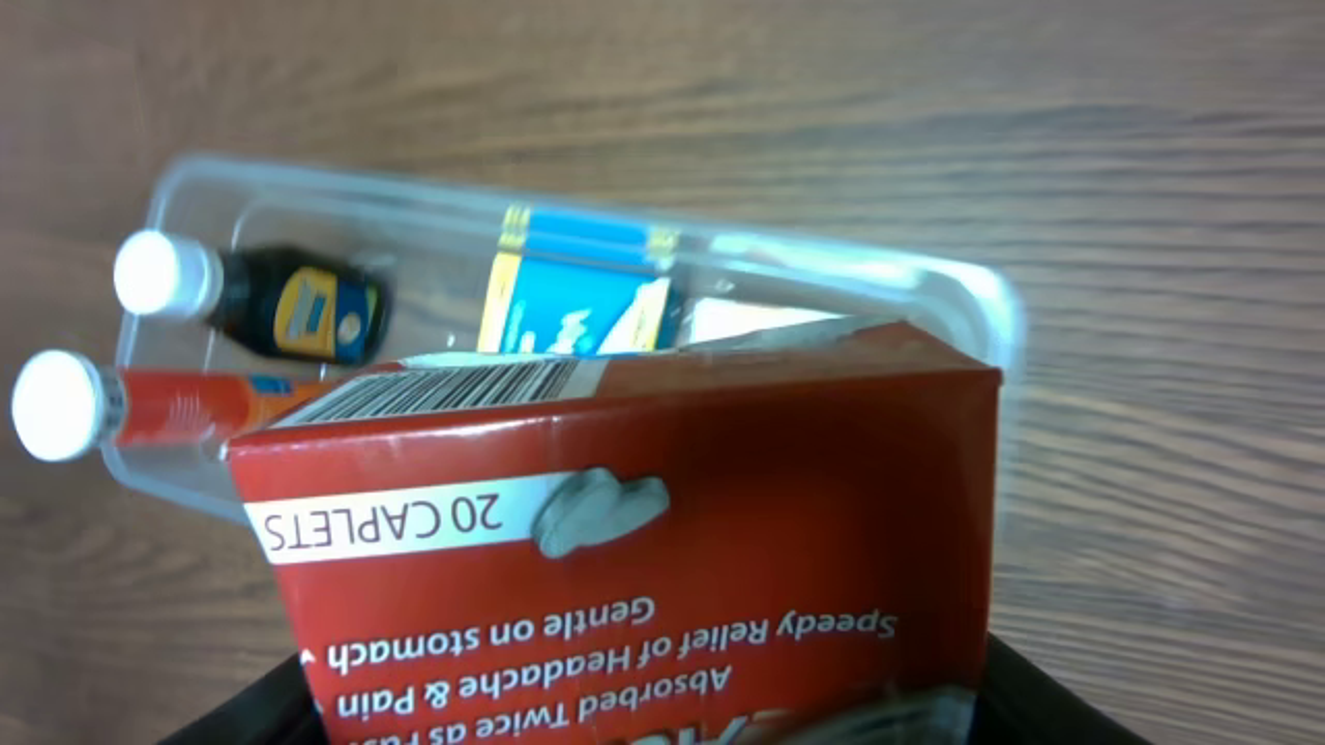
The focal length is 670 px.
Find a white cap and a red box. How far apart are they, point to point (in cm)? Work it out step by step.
White cap: pixel (168, 267), depth ≈ 24.0 cm
Red box: pixel (783, 607), depth ≈ 6.4 cm
Offset across the image ≈ 19.7 cm
Depth offset = 24.0 − 6.4 = 17.6 cm
Distance = √(offset across the image² + depth offset²) = √(19.7² + 17.6²) = 26.4 cm
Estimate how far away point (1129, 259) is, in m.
0.267
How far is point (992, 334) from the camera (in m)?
0.277
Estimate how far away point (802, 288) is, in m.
0.298
